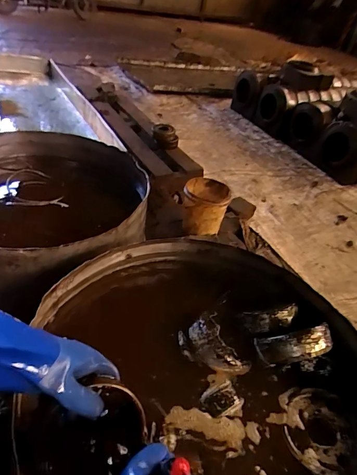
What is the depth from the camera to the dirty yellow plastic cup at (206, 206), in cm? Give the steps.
Edge pixels: (206, 177), (206, 235)
Real size across the line of sight ≈ 19.3 cm
Size in pixels = 235 − 177 = 58 px
Focal length ≈ 350 px
Distance from the camera = focal length × real size / size in pixels = 350 × 19.3 / 58 = 116.5 cm
